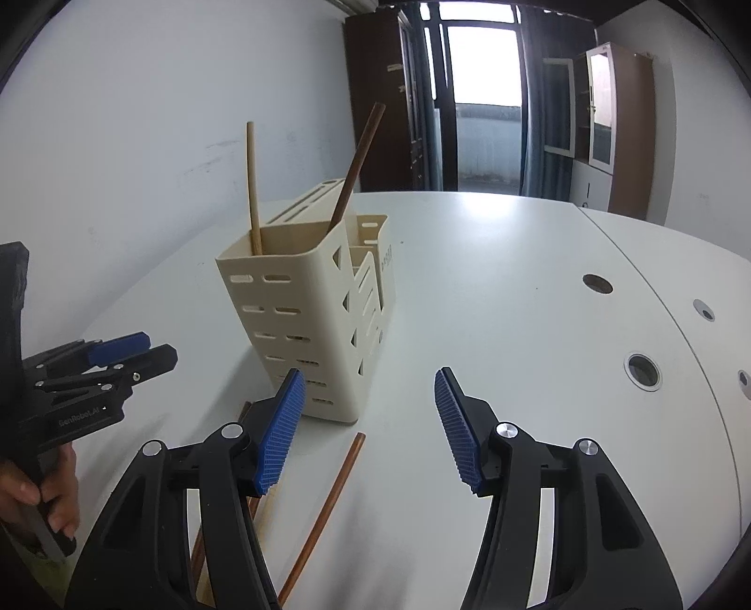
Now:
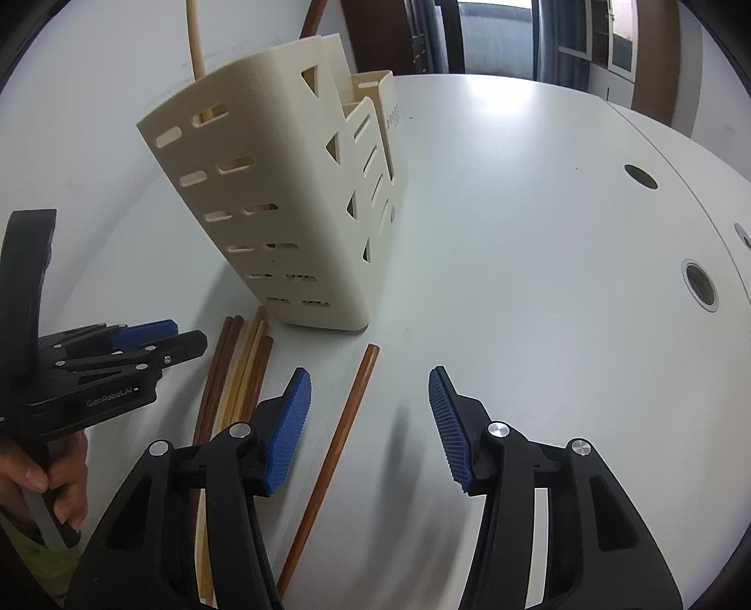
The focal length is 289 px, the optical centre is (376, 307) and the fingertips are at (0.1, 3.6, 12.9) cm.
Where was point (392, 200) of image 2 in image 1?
[380, 326]
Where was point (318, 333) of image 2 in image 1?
[321, 423]
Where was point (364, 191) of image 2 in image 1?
[362, 325]
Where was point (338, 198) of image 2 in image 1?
[347, 335]
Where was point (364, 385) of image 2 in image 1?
[352, 463]
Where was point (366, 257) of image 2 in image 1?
[360, 372]
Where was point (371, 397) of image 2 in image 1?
[358, 472]
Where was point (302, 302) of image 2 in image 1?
[312, 399]
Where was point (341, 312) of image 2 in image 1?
[339, 408]
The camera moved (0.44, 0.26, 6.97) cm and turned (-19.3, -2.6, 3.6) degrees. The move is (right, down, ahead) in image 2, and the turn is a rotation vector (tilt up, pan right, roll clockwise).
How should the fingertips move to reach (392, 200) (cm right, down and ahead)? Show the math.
Same point in image 1: (380, 326)
Lens distortion: too large to triangulate
Depth by eye ~ 21.3 cm
Right of the camera ~ 1.2 cm
Down from the camera ~ -8.3 cm
Offset = (right, down, depth) - fingertips = (1.2, -8.3, 21.3) - (0.1, 3.6, 12.9) = (1.1, -11.9, 8.4) cm
If I closed now, would that point be between the fingertips? no
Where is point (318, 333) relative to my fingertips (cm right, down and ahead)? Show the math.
Same point in image 1: (321, 423)
Lens distortion: too large to triangulate
Depth by eye ~ 18.9 cm
Right of the camera = (x - centre x) * depth / focal length = (318 - 376) * 18.9 / 289 = -3.8 cm
Down from the camera = (y - centre y) * depth / focal length = (333 - 307) * 18.9 / 289 = 1.7 cm
Offset = (right, down, depth) - fingertips = (-3.8, 1.7, 18.9) - (0.1, 3.6, 12.9) = (-3.9, -1.9, 6.0) cm
If I closed now, would that point be between the fingertips? no
